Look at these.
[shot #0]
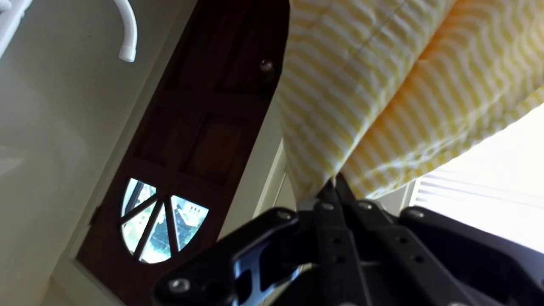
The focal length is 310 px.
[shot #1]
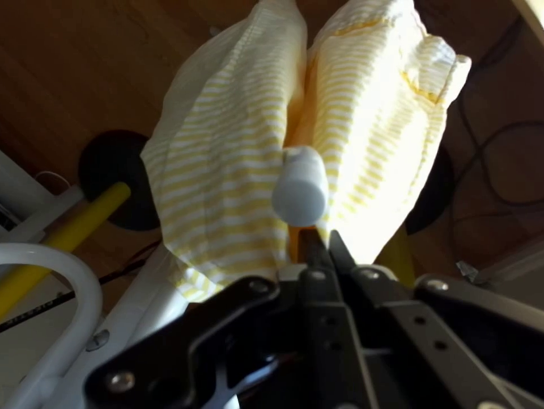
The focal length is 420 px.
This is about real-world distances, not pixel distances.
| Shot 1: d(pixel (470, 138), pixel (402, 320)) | 1.142 metres |
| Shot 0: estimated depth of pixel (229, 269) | 0.092 metres |
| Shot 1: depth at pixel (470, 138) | 1.114 metres |
